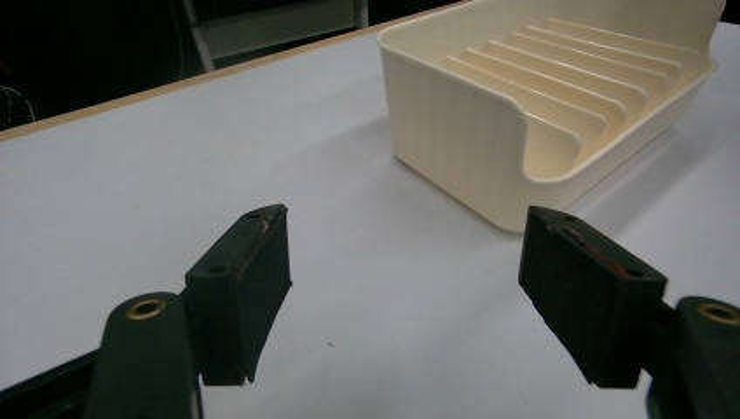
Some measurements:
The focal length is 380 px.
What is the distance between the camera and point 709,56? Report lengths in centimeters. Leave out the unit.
27.7
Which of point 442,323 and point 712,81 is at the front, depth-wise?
point 442,323
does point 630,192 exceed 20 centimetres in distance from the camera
Yes
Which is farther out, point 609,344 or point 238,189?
point 238,189
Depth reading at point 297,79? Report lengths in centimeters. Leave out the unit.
42.0
